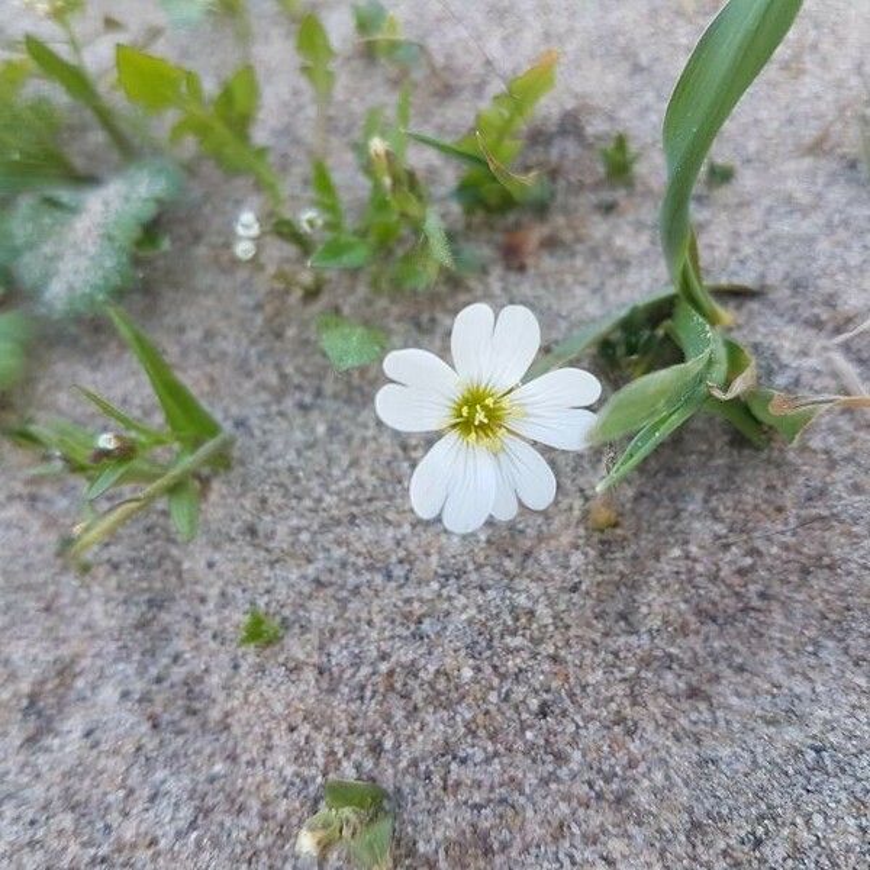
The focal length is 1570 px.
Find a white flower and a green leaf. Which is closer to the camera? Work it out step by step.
White flower: pixel (485, 416), depth: about 12.9 cm
Green leaf: pixel (200, 115), depth: about 15.1 cm
Comparison: 12.9 < 15.1
Answer: white flower
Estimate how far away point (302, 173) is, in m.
0.16
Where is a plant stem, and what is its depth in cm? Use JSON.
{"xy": [148, 495], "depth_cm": 13.9}
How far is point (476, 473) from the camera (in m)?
0.13
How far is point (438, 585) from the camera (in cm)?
13.6
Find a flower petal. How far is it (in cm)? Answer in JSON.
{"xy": [470, 490], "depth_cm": 12.7}
